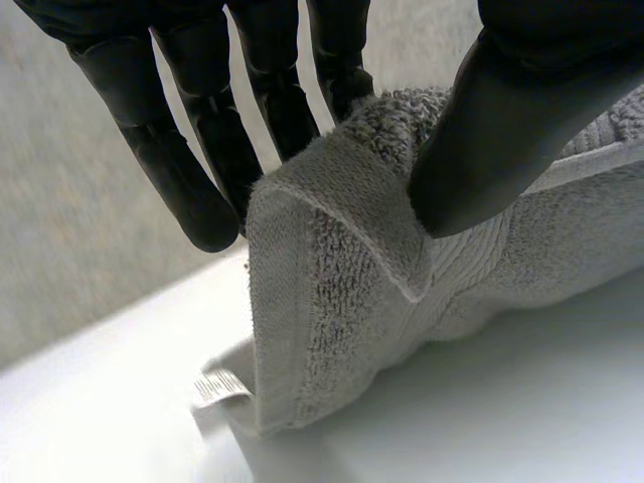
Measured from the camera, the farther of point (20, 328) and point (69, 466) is point (20, 328).
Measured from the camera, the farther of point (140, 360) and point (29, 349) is point (29, 349).
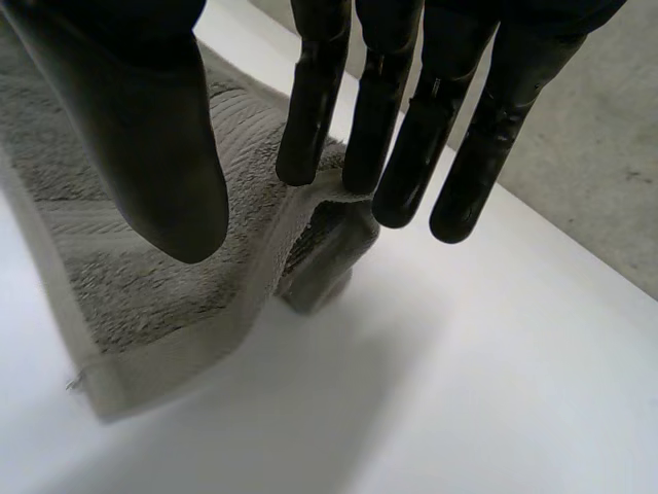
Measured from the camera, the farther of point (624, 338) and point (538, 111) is point (538, 111).
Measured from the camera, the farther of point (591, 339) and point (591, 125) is point (591, 125).
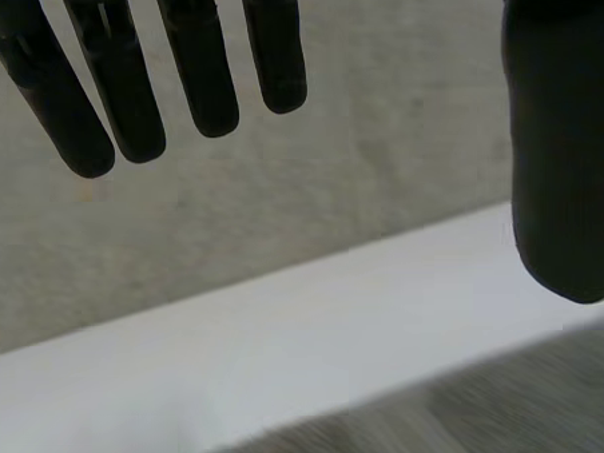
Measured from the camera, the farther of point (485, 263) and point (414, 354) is point (485, 263).
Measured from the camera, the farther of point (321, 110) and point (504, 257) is point (321, 110).
